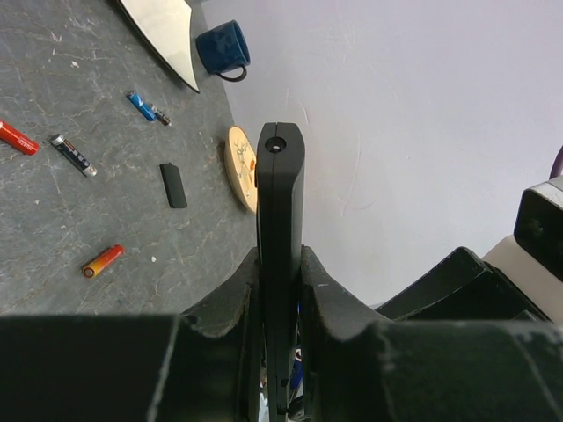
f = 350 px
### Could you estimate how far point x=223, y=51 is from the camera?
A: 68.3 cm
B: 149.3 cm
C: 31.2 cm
A: 68.3 cm

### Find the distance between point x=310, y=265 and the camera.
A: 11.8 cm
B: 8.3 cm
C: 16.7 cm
A: 11.8 cm

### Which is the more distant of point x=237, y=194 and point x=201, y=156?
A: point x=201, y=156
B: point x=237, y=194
B: point x=237, y=194

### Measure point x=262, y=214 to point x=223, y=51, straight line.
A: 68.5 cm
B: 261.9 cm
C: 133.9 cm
A: 68.5 cm

